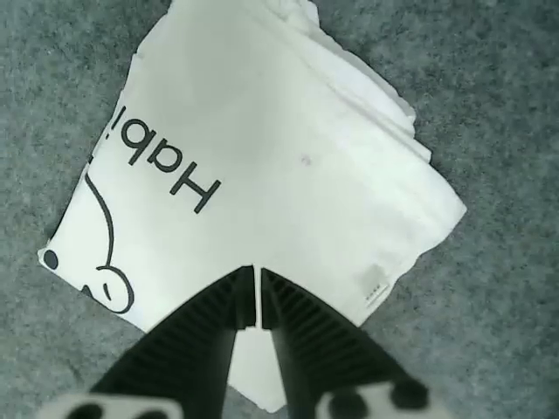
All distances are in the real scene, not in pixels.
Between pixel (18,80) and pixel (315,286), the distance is 0.187 metres.
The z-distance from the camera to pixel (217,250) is 0.210 metres.
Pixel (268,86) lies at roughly 0.190 metres from the camera.
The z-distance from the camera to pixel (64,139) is 0.207 metres.
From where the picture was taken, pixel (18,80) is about 0.202 metres away.
